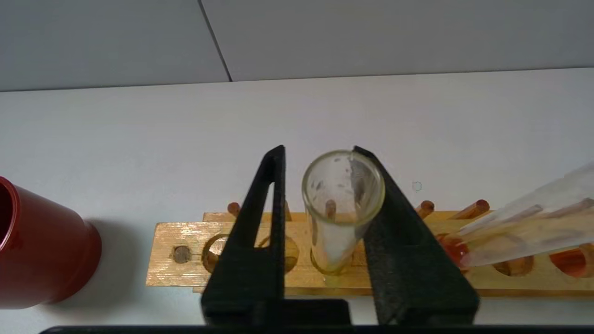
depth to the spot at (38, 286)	20.6 cm
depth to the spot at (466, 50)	29.4 cm
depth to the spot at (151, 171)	29.7 cm
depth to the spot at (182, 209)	27.6 cm
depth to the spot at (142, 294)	24.4 cm
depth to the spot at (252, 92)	33.2 cm
